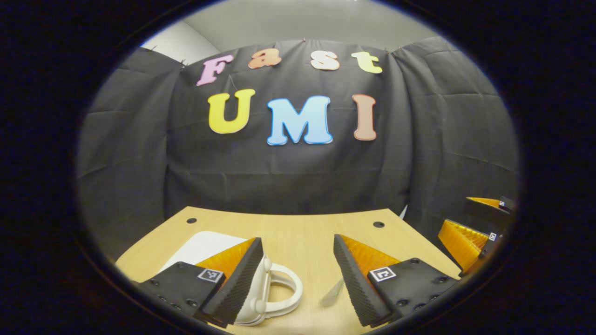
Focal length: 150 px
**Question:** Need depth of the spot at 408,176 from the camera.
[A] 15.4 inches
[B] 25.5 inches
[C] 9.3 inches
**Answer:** B

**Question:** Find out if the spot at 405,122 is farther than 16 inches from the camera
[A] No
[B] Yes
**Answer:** B

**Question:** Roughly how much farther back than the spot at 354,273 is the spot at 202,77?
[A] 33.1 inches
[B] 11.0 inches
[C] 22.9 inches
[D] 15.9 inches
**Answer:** C

